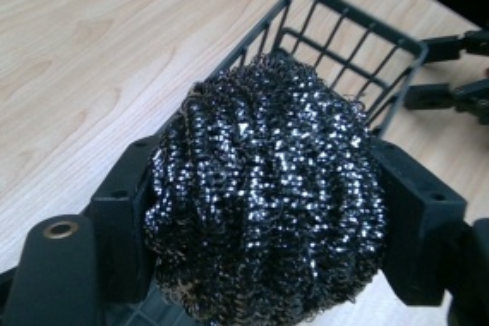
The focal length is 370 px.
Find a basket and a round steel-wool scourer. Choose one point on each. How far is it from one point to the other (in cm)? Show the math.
Basket: at (153, 321), depth ~ 19.5 cm
Round steel-wool scourer: at (266, 215), depth ~ 7.2 cm
Gap across the image ~ 9.2 cm
Depth gap = 19.5 - 7.2 = 12.3 cm
Total distance = sqrt(gap across the image**2 + depth gap**2) = sqrt(9.2**2 + 12.3**2) = 15.4 cm
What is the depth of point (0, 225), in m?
0.237
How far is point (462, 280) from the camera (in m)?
0.069
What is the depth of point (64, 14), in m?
0.331
